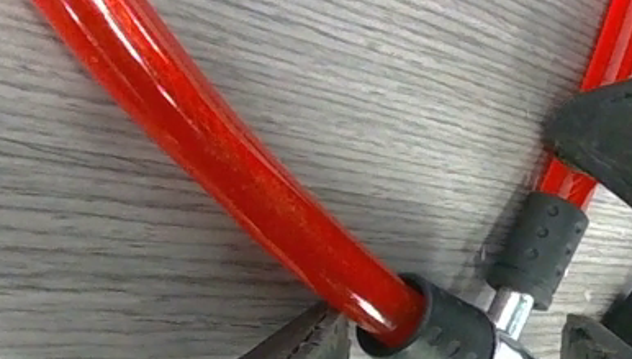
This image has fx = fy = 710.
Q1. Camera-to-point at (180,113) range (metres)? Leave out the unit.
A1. 0.115

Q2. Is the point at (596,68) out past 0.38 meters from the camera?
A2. nope

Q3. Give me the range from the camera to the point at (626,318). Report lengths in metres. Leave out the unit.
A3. 0.199

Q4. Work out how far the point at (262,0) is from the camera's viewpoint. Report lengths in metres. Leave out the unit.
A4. 0.130

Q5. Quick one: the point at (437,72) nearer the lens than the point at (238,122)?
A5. nope

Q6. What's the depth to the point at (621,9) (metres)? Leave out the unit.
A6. 0.170

